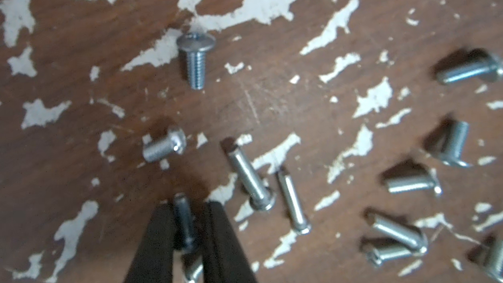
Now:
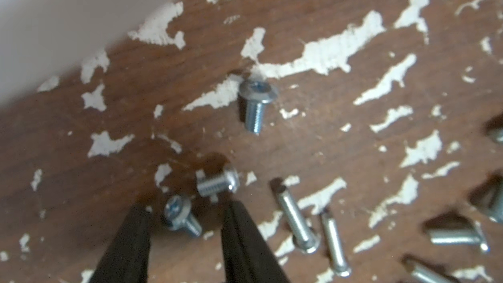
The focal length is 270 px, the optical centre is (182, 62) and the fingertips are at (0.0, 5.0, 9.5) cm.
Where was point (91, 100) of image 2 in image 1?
[19, 65]
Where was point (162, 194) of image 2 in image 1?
[108, 164]
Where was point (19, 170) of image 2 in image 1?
out of view
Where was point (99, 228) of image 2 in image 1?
[43, 206]
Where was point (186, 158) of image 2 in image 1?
[130, 123]
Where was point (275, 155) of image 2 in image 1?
[224, 113]
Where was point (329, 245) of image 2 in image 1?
[288, 204]
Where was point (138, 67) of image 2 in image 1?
[68, 26]
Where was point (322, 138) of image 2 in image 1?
[271, 93]
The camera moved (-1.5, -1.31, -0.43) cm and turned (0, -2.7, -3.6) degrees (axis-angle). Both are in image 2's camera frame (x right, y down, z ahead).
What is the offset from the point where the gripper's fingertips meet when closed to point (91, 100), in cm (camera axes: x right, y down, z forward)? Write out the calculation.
Match in image 1: (19, 65)
Lens distortion: small
Corrected for the turn = (19, 65) rotated by (0, 2.7, 3.6) degrees = (36, 55)
Parallax in x = 36 - 91 = -55 px
Pixels from centre = 36 - 182 = -146 px
Depth = (focal length · move right - pixels from centre · move ahead) / parallax = (270 · (-1.5) - (-146) · (-0.43)) / (-55) = (-405 - 62.78) / (-55) = -467.78 / (-55) = 8.5 cm
Right of the camera = (x - centre x) · depth / focal length = (91 - 182) · 8.5 / 270 = -2.9 cm
Down from the camera = (y - centre y) · depth / focal length = (100 - 62) · 8.5 / 270 = 1.2 cm
From the fingertips = (right, down, depth) - fingertips = (-2.9, 1.2, 8.5) - (0.0, 5.0, 9.5) = (-2.9, -3.8, -1.0) cm
Would closing now pinch that exact spot? no
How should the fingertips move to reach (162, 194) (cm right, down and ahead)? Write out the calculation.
Match in image 1: (108, 164)
Lens distortion: small
Corrected for the turn = (108, 164) rotated by (0, 2.7, 3.6) degrees = (115, 158)
Parallax in x = 115 - 162 = -47 px
Pixels from centre = 115 - 182 = -67 px
Depth = (focal length · move right - pixels from centre · move ahead) / parallax = (270 · (-1.5) - (-67) · (-0.43)) / (-47) = (-405 - 28.81) / (-47) = -433.81 / (-47) = 9.2 cm
Right of the camera ≈ -0.7 cm
Down from the camera ≈ 4.2 cm
From the fingertips = (right, down, depth) - fingertips = (-0.7, 4.2, 9.2) - (0.0, 5.0, 9.5) = (-0.7, -0.8, -0.3) cm
Would closing now pinch that exact spot? yes
